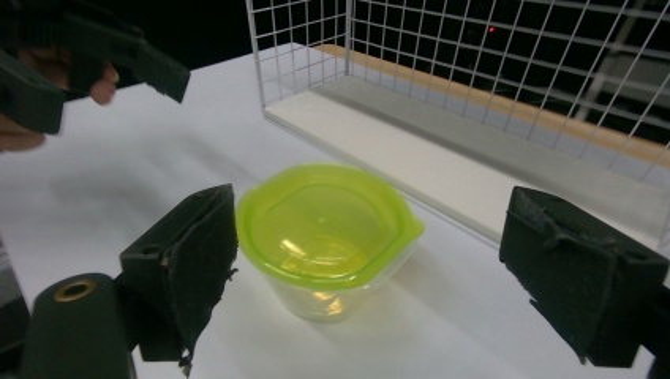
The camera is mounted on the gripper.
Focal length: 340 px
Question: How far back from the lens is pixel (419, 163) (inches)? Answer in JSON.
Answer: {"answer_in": 13.2}

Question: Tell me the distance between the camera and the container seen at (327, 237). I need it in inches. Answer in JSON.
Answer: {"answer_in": 7.9}

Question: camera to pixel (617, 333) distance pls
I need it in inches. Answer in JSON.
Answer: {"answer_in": 2.5}

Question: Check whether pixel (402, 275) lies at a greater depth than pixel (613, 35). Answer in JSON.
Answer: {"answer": false}

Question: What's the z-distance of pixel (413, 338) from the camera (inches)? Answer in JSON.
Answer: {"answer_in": 8.4}

